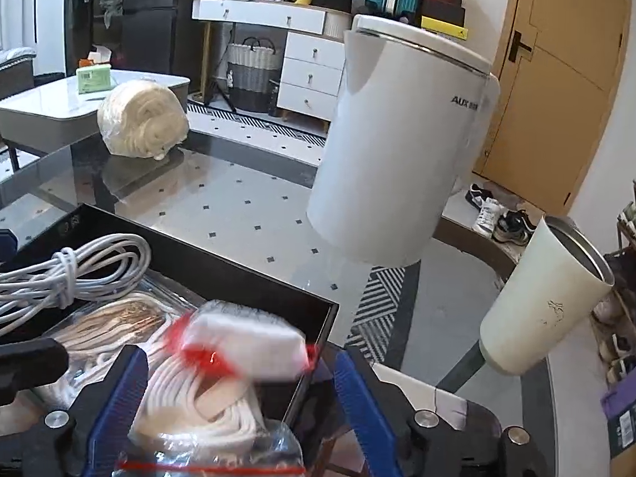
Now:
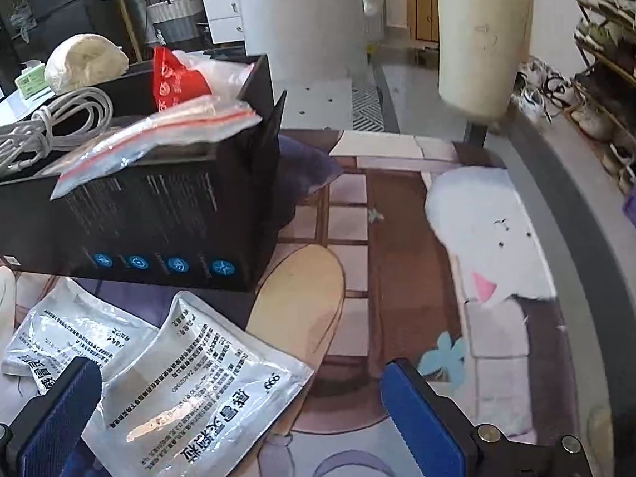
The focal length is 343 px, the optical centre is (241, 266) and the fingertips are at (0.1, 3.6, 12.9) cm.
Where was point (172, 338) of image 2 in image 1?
out of view
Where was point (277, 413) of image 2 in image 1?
out of view
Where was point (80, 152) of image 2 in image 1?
[98, 327]
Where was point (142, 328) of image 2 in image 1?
out of view
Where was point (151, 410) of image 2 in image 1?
out of view
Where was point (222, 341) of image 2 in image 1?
out of view
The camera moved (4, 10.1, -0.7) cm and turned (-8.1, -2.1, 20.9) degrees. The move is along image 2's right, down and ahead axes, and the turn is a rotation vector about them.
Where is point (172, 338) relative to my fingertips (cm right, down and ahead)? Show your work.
In image 1: out of view, so can't triangulate
Depth by eye: about 13.1 cm
Right of the camera = (x - centre x) * depth / focal length = (172 - 241) * 13.1 / 343 = -2.6 cm
Down from the camera = (y - centre y) * depth / focal length = (338 - 266) * 13.1 / 343 = 2.7 cm
From the fingertips = (right, down, depth) - fingertips = (-2.6, 2.7, 13.1) - (0.1, 3.6, 12.9) = (-2.7, -0.9, 0.2) cm
Between the fingers? maybe
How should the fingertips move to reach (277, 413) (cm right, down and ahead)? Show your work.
In image 1: out of view, so can't triangulate
Depth by eye: about 11.6 cm
Right of the camera: about 1.3 cm
Down from the camera: about 5.4 cm
From the fingertips = (right, down, depth) - fingertips = (1.3, 5.4, 11.6) - (0.1, 3.6, 12.9) = (1.2, 1.8, -1.3) cm
Between the fingers? maybe
